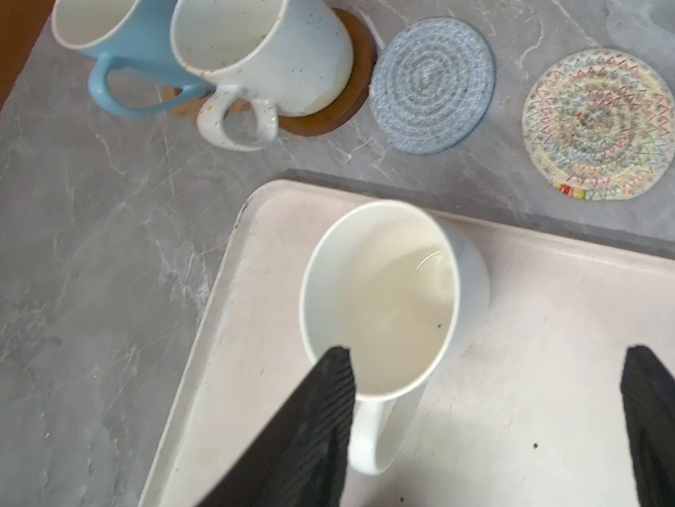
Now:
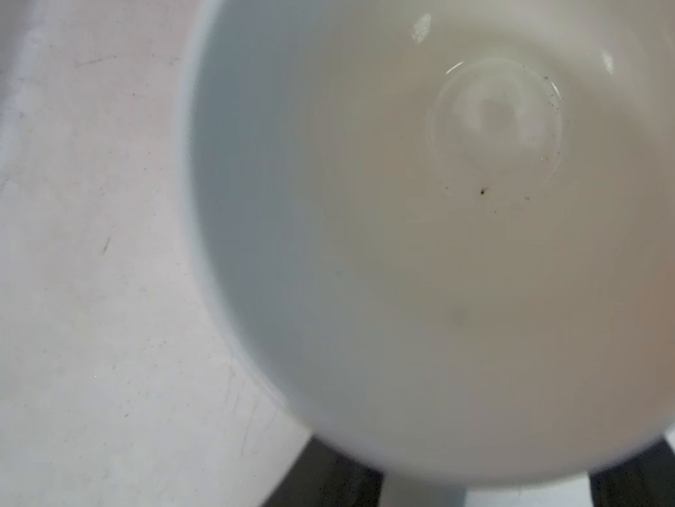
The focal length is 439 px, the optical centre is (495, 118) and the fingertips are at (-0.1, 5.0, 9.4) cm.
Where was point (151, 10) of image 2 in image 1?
[292, 245]
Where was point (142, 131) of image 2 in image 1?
[284, 305]
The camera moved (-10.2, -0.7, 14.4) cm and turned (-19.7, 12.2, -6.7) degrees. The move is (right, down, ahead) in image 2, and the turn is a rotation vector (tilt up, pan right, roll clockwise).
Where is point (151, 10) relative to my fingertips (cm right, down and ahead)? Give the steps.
Same point in image 1: (292, 245)
Lens distortion: small, but non-square pixels can throw off triangulation
Depth ≈ 15.9 cm
Right of the camera ≈ -12.4 cm
Down from the camera ≈ -3.7 cm
From the fingertips = (right, down, depth) - fingertips = (-12.4, -3.7, 15.9) - (-0.1, 5.0, 9.4) = (-12.3, -8.7, 6.5) cm
If I closed now, would that point be between the fingertips? no
